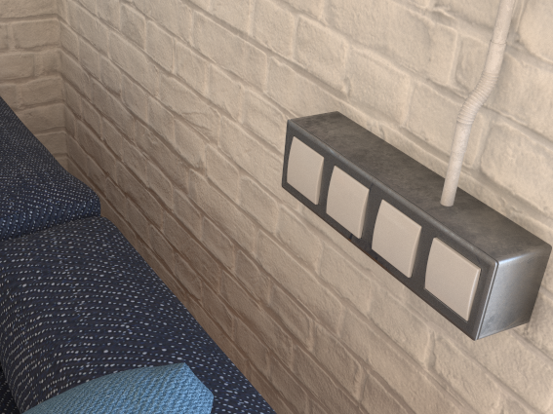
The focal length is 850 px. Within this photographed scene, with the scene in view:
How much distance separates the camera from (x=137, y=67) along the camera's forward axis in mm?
1781

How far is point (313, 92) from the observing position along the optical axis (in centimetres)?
124

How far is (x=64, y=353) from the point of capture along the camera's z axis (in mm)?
1064

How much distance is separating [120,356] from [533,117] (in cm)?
55

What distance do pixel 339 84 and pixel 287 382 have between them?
555 mm

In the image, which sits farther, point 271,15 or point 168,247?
point 168,247

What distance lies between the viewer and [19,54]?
7.04 feet

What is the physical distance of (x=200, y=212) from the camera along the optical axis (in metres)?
1.65

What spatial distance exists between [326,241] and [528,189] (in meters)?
0.41

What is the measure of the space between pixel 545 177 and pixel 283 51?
1.68ft

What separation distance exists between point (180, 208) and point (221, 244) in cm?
17

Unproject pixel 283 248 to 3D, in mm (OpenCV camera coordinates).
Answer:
(11, 70, 1398)

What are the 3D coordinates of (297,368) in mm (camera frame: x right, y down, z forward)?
(37, 275, 1429)

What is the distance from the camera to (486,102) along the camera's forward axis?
3.14 ft

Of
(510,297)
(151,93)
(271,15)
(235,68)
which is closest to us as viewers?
(510,297)

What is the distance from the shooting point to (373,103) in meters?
1.13

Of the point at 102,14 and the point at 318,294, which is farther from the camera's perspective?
the point at 102,14

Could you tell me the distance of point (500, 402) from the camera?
1.01 m

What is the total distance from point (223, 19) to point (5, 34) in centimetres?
89

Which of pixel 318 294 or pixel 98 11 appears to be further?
pixel 98 11

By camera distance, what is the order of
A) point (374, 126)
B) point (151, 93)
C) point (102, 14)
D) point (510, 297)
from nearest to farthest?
point (510, 297)
point (374, 126)
point (151, 93)
point (102, 14)

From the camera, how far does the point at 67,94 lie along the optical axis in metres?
2.21

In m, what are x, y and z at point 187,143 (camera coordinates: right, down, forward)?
(-0.17, -0.12, 1.64)
